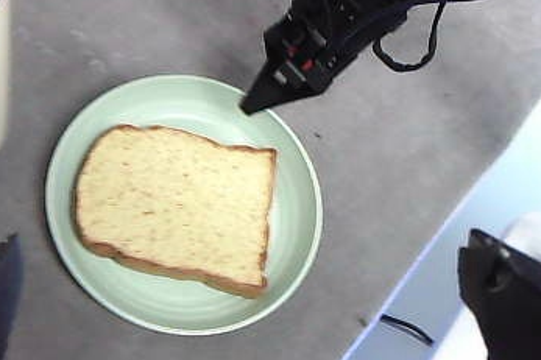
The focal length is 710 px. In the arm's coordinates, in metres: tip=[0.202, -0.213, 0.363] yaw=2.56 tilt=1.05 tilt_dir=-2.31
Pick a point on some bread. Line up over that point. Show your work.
Bread: at (172, 201)
Going straight down, the gripper lands: below the image
Offset right in the image ≈ 0.030 m
Offset up in the image ≈ 0.216 m
Image right, in the arm's axes = (cos(yaw), sin(yaw)) = (cos(2.56), sin(2.56)) = (-0.836, 0.549)
Image up, in the arm's axes = (-sin(yaw), cos(yaw)) = (-0.549, -0.836)
Move = offset right * image right + offset up * image up = 0.030 * (-0.836, 0.549) + 0.216 * (-0.549, -0.836) = (-0.144, -0.164) m
New position = tip + move = (0.202, -0.213) + (-0.144, -0.164) = (0.058, -0.377) m
Length of the move = sqrt((-0.144)^2 + (-0.164)^2) = 0.218 m
Lined up before the move (within 0.02 m)? 0.218 >= 0.02, so no
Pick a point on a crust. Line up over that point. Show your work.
Crust: at (175, 271)
Going straight down, the gripper lands: below the image
Offset right in the image ≈ 0.035 m
Offset up in the image ≈ 0.157 m
Image right, in the arm's axes = (cos(yaw), sin(yaw)) = (cos(2.56), sin(2.56)) = (-0.836, 0.549)
Image up, in the arm's axes = (-sin(yaw), cos(yaw)) = (-0.549, -0.836)
Move = offset right * image right + offset up * image up = 0.035 * (-0.836, 0.549) + 0.157 * (-0.549, -0.836) = (-0.115, -0.112) m
New position = tip + move = (0.202, -0.213) + (-0.115, -0.112) = (0.087, -0.325) m
Length of the move = sqrt((-0.115)^2 + (-0.112)^2) = 0.161 m
Lined up before the move (within 0.02 m)? 0.161 >= 0.02, so no
